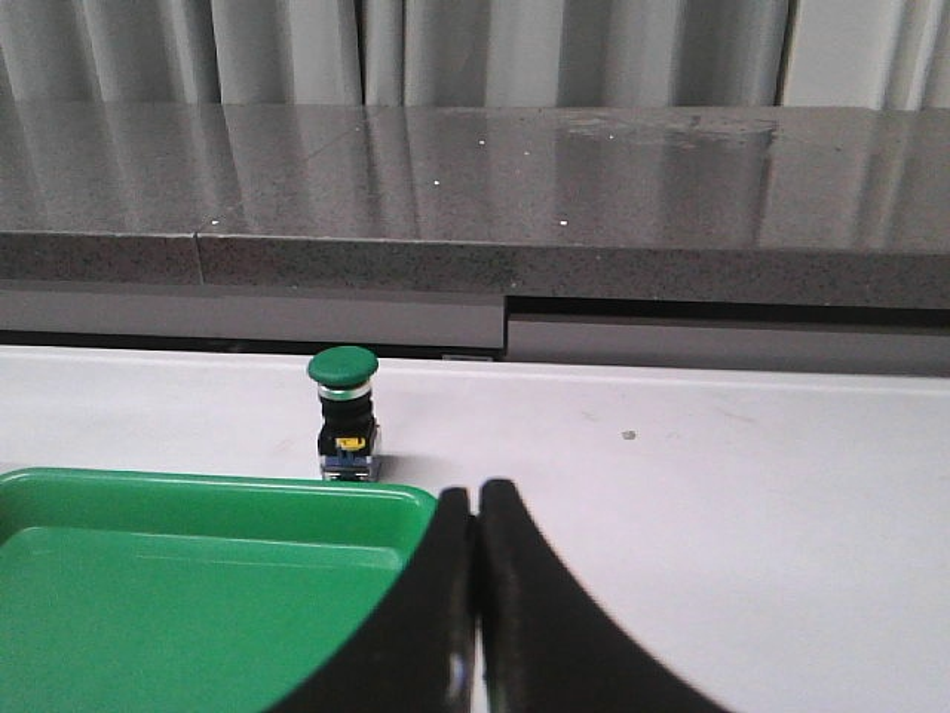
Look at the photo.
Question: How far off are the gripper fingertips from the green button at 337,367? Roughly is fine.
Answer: 29 cm

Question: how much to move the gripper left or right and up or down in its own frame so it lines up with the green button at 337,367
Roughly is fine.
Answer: left: 8 cm; down: 8 cm

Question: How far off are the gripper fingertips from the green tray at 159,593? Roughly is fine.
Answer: 29 cm

